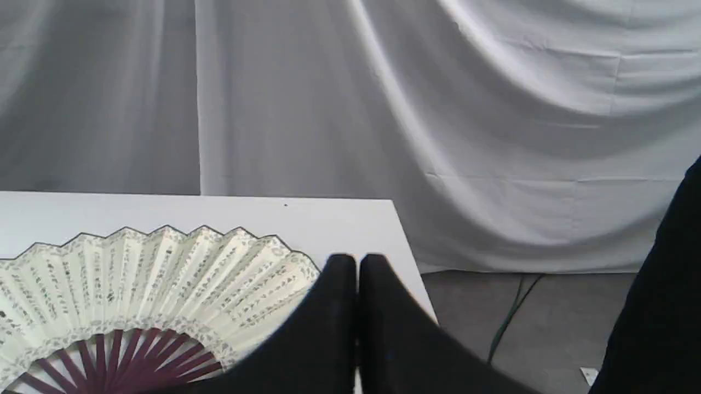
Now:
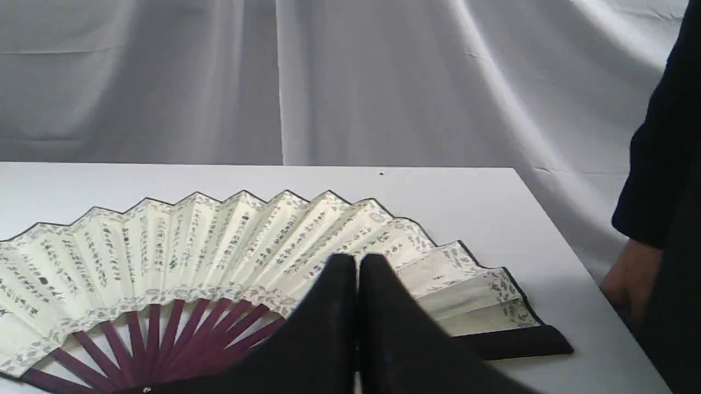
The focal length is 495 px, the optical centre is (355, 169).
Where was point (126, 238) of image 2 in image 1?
[67, 272]
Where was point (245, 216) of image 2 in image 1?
[169, 251]
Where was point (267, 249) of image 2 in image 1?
[188, 282]
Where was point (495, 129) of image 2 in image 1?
[396, 138]
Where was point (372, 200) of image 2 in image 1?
[275, 237]
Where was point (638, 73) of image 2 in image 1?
[514, 95]
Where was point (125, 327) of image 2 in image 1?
[76, 353]
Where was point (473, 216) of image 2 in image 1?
[354, 248]
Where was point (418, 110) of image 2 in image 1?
[328, 119]
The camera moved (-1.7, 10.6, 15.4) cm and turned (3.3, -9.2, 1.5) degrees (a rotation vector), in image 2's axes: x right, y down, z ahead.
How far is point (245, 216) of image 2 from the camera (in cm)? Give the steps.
In image 1: (169, 251)
Lens distortion: small
Without the rotation = (169, 251) rotated by (-3.3, 9.2, -1.5) degrees = (256, 280)
Shift in y = 280 - 216 = 64 px
Pixels from centre = 280 - 169 = 111 px
Depth = (focal length × move down - pixels from centre × move ahead) / shift = (495 × 10.6 - 111 × 15.4) / 64 = (5247 - 1709.4) / 64 = 3537.6 / 64 = 55.3 cm
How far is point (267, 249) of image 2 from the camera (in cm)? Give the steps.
In image 1: (188, 282)
Lens distortion: small
Without the rotation = (188, 282) rotated by (-3.3, 9.2, -1.5) degrees = (274, 311)
Shift in y = 311 - 249 = 62 px
Pixels from centre = 311 - 169 = 142 px
Depth = (focal length × move down - pixels from centre × move ahead) / shift = (495 × 10.6 - 142 × 15.4) / 62 = (5247 - 2186.8) / 62 = 3060.2 / 62 = 49.4 cm
